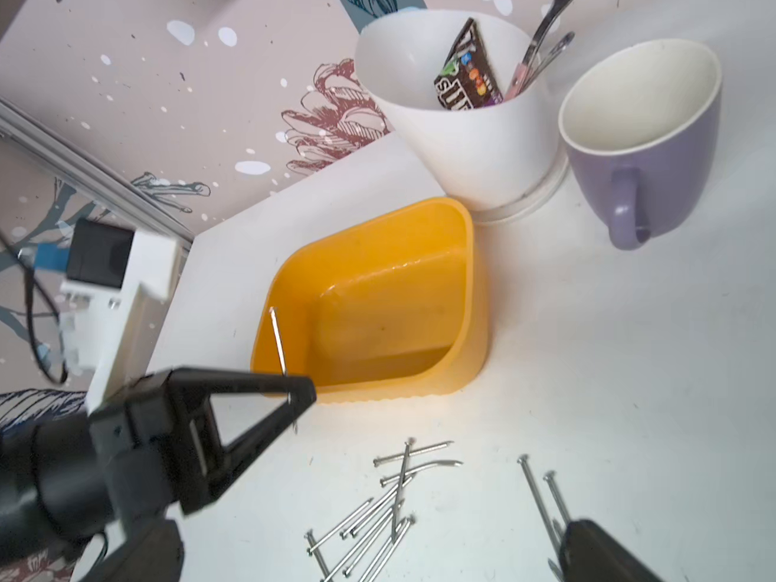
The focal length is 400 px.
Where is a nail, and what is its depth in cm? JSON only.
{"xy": [362, 506], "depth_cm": 34.3}
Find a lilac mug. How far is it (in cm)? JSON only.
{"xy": [637, 120], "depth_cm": 28.4}
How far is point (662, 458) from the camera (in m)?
0.243
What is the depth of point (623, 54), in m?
0.255
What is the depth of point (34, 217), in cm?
64.8
